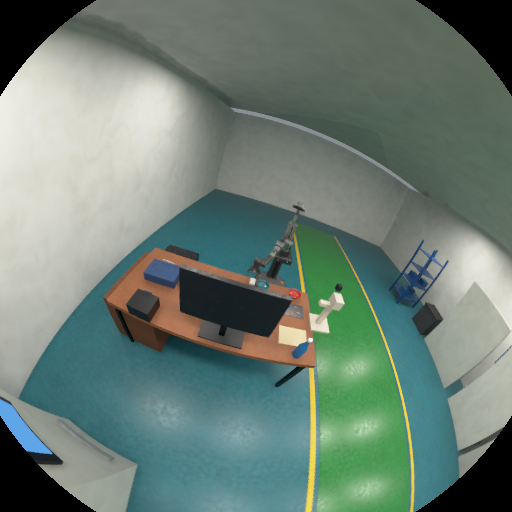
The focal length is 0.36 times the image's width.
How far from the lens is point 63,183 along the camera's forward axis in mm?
1022

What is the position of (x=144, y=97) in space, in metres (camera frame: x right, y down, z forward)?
(-1.607, -2.285, 1.544)

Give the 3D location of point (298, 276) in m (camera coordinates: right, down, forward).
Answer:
(0.896, 0.432, 3.747)

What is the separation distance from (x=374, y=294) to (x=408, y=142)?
12.080 feet

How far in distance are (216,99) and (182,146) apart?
6.592 feet

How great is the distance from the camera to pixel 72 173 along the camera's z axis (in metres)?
1.097

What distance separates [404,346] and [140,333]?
469.1 centimetres

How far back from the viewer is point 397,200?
256.86 inches

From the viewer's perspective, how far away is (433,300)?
395.5 cm

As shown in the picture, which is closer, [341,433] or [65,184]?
[65,184]

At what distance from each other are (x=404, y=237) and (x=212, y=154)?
337.30 inches

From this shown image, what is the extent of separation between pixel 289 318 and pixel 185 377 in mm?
1314

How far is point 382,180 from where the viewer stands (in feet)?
20.409

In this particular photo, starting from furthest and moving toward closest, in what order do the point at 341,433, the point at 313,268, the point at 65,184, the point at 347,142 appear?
the point at 347,142 → the point at 313,268 → the point at 341,433 → the point at 65,184

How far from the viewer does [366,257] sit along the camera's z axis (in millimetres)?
5961

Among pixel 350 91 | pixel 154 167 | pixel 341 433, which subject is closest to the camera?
pixel 341 433

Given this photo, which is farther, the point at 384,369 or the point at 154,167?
the point at 154,167

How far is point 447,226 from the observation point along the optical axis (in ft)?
12.559

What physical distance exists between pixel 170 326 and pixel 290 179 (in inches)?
277.49

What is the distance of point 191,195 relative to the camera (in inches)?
199.17

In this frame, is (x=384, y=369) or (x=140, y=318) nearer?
(x=140, y=318)

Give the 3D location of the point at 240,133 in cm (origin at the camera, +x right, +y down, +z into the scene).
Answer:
(-61.6, -486.6, 607.7)

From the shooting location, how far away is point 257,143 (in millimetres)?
6250
